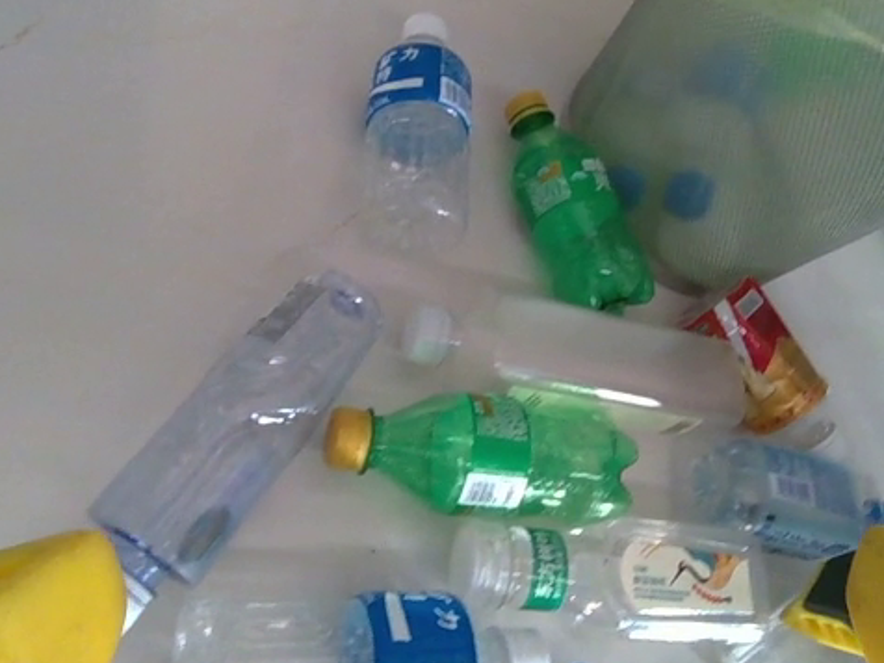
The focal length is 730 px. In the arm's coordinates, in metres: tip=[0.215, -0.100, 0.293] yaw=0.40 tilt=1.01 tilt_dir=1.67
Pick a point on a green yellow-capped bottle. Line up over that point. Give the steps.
Green yellow-capped bottle: at (478, 454)
Going straight down, the gripper lands at: (218, 651)
Gap right in the image ≈ 0.101 m
Gap up in the image ≈ 0.085 m
Image right, in the arm's axes = (cos(yaw), sin(yaw)) = (cos(0.40), sin(0.40)) = (0.921, 0.389)
Image up, in the arm's axes = (-sin(yaw), cos(yaw)) = (-0.389, 0.921)
Move = gap right × image right + gap up × image up = 0.101 × (0.921, 0.389) + 0.085 × (-0.389, 0.921) = (0.060, 0.118) m
Target = tip + move = (0.215, -0.100) + (0.060, 0.118) = (0.275, 0.018) m
Distance to move = √(0.060² + 0.118²) = 0.132 m
Lined up before the move (within 0.02 m)? 0.132 ≥ 0.02, so no
